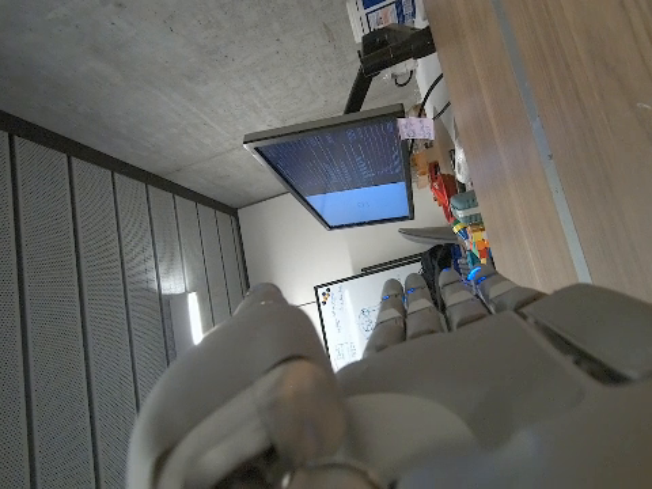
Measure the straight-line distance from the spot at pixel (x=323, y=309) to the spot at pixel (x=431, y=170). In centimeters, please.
approx. 116.7 cm
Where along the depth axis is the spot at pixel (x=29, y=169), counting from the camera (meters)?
approx. 1.413 m
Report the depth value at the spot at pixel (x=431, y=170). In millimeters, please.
approx. 1311 mm
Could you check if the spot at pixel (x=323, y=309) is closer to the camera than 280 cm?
yep
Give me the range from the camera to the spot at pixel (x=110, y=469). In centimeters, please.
approx. 130.2 cm
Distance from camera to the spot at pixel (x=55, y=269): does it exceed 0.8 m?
yep
